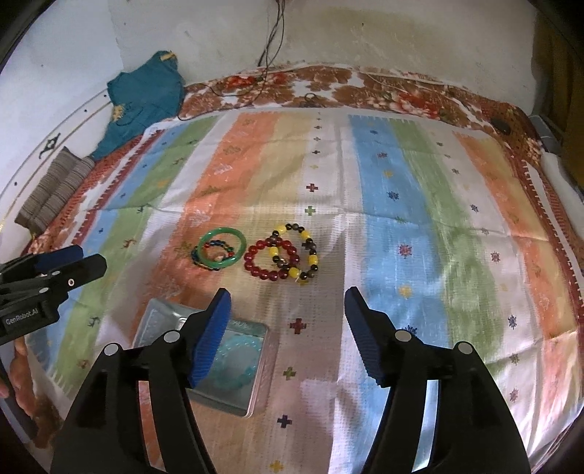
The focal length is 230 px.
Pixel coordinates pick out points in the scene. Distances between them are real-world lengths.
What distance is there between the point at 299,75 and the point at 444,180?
67.0 cm

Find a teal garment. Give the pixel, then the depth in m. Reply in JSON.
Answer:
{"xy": [142, 98], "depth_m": 0.658}

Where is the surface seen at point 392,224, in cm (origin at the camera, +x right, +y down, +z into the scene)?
(15.2, -2.1, 31.3)

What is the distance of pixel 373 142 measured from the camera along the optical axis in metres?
0.454

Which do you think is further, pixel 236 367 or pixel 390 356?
pixel 236 367

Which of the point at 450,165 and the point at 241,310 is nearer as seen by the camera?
the point at 241,310

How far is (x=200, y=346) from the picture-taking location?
7.2 cm

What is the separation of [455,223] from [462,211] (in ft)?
0.144

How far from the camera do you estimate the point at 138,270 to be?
30.2cm

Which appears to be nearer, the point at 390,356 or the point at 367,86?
the point at 390,356

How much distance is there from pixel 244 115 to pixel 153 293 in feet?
1.799

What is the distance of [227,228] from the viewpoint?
0.344 metres

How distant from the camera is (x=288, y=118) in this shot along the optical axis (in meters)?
0.549

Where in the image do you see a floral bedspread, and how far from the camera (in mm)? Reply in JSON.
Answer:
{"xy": [383, 91], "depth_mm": 605}

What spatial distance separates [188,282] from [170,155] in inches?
15.37

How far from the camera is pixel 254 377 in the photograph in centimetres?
16.2

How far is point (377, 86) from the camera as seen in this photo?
0.616m

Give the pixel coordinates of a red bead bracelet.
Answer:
[272,260]

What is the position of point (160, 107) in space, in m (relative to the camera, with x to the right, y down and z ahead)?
(-0.517, -0.516, 0.660)

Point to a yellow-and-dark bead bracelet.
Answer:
[305,252]

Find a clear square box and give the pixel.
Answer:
(234,387)

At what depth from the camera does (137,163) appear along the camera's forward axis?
1.723 feet

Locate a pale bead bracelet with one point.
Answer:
(237, 368)
